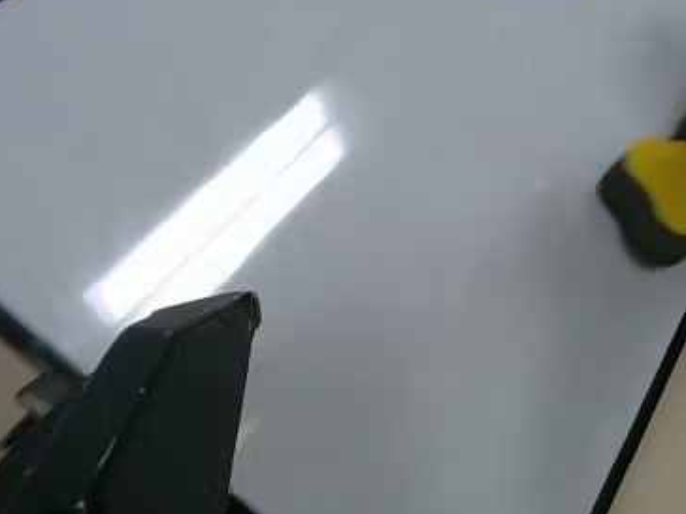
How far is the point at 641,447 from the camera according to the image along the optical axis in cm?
20.2

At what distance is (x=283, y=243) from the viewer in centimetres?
18.6

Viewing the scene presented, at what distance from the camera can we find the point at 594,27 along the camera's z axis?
25.8 centimetres

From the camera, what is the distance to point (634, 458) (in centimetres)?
20.1

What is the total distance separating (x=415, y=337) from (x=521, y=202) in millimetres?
59

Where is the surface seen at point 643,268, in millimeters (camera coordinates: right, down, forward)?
(97, 4, 230)

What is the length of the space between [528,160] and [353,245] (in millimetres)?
71

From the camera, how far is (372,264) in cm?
19.5

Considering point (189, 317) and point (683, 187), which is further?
point (683, 187)

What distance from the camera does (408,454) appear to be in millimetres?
182

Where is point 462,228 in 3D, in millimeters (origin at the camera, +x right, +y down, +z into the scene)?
(34, -8, 211)

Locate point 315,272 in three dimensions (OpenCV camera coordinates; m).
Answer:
(-0.006, 0.004, 0.187)

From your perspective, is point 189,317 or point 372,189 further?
point 372,189

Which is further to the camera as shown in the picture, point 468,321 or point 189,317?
point 468,321

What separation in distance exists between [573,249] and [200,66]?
12.0 cm

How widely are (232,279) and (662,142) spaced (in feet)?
0.456

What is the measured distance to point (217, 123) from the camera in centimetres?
18.8

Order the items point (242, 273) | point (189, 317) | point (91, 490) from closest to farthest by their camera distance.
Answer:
1. point (91, 490)
2. point (189, 317)
3. point (242, 273)

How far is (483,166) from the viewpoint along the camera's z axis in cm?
22.1

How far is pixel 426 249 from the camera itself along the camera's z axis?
0.668ft

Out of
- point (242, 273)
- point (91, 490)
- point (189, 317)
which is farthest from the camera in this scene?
point (242, 273)

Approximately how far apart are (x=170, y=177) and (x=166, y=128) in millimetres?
13
